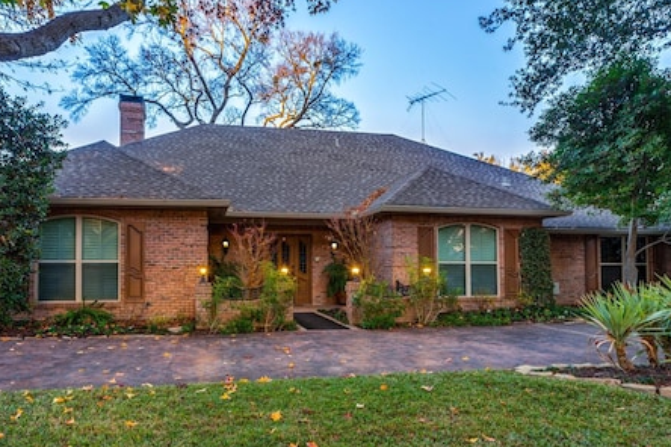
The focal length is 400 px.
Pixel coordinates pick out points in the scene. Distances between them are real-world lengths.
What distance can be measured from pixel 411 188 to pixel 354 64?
1343cm

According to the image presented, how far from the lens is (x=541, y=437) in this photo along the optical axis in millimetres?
3159

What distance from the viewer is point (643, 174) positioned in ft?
34.2

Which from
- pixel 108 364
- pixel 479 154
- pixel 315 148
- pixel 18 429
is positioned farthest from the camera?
pixel 479 154

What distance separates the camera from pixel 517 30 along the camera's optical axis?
8204 millimetres

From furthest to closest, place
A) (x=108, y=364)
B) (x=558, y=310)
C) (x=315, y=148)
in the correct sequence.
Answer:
(x=315, y=148) > (x=558, y=310) > (x=108, y=364)

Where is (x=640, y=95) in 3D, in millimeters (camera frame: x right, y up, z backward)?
(6602, 2742, -10075)

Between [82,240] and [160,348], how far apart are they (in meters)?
3.65

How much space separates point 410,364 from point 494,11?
6.64 metres

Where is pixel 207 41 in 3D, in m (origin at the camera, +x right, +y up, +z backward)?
(-6.01, 8.34, -18.57)

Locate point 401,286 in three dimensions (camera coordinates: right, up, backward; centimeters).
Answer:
(150, -153, -971)

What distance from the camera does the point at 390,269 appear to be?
1008 cm

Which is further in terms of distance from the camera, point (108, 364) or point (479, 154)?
point (479, 154)

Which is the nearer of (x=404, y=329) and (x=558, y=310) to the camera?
(x=404, y=329)

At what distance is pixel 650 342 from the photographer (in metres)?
4.90

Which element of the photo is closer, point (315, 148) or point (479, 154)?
point (315, 148)

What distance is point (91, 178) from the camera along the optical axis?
27.6ft

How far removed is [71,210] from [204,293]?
3.46 metres

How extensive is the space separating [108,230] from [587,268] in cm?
1320

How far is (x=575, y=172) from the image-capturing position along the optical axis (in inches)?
424

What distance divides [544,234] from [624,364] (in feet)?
21.7

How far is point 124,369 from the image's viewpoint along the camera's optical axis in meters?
4.85

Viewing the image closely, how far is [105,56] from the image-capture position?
18.3m
